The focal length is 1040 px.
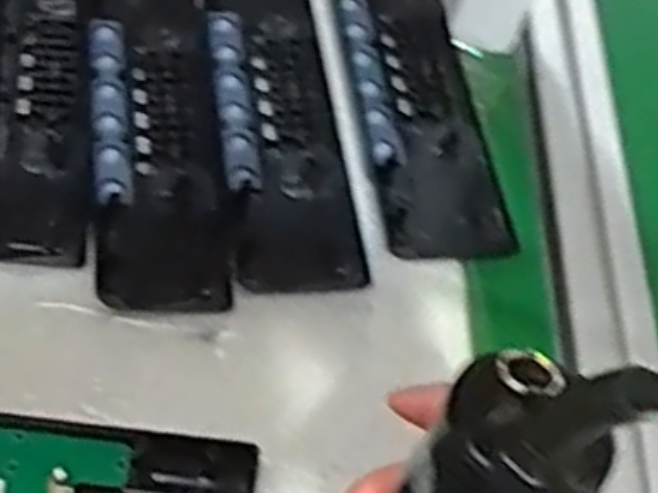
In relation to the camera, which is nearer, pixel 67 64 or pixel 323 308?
pixel 323 308

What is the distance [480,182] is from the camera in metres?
0.560

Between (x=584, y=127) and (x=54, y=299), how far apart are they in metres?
0.313

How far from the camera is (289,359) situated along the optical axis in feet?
1.633

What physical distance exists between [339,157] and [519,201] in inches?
3.74

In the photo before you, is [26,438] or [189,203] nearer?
[26,438]

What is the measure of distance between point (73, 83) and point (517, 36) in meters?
0.266

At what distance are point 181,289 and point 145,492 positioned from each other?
3.86 inches

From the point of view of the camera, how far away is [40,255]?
48.2 cm

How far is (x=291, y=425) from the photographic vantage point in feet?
1.601

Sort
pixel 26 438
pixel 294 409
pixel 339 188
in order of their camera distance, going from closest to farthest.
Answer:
pixel 26 438, pixel 294 409, pixel 339 188

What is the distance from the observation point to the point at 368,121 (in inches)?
22.63

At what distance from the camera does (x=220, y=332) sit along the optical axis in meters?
0.494

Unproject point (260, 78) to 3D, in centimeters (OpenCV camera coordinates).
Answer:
(-3.9, -9.4, 58.0)

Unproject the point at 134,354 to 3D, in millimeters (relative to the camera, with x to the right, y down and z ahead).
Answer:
(-90, 50, 480)

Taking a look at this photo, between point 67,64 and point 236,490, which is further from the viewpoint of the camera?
point 67,64

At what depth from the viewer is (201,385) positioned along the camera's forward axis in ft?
1.592

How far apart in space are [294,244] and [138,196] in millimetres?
82

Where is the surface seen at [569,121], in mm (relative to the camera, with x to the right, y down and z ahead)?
(132, -72, 616)

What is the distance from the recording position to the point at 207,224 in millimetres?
513

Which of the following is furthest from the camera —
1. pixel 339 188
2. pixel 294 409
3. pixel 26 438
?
pixel 339 188

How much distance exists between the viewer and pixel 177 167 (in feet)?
1.742

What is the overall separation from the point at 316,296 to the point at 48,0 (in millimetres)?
244
